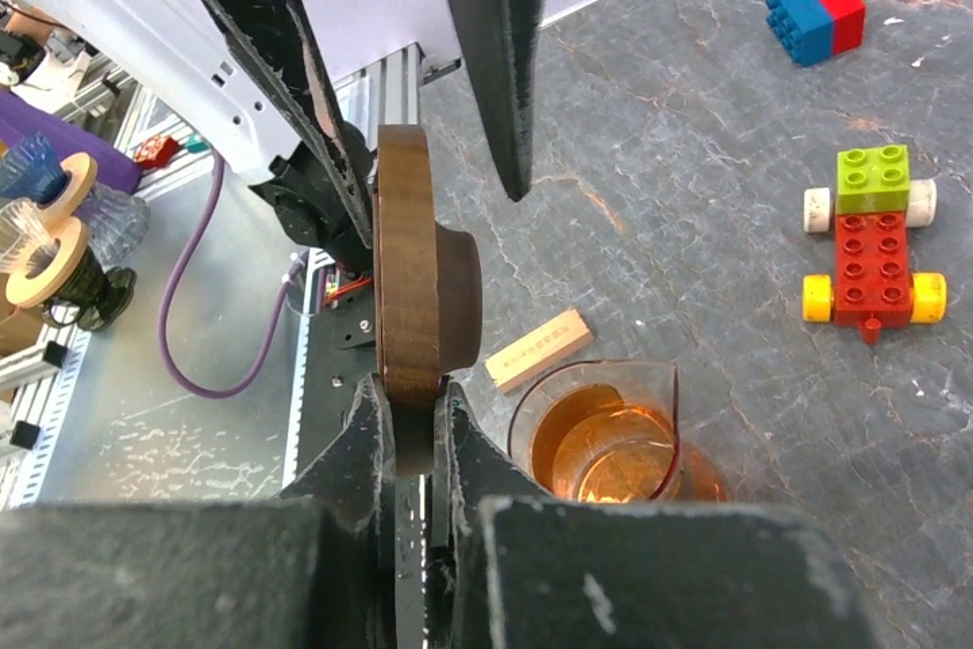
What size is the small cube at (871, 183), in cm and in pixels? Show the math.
Physical size ≈ 3.6 cm
Edge pixels: (869, 149), (873, 211)
Size in the image = √((873 − 869)² + (211 − 149)²) = 62 px
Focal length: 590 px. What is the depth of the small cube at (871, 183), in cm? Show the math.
Depth = focal length × physical size ÷ size in the image = 590 × 3.6 ÷ 62 = 34.3 cm
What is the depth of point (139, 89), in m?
1.080
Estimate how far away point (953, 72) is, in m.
0.378
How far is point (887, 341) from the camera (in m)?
0.322
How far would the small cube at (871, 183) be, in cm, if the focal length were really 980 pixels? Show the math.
Depth = focal length × physical size ÷ size in the image = 980 × 3.6 ÷ 62 = 56.9 cm
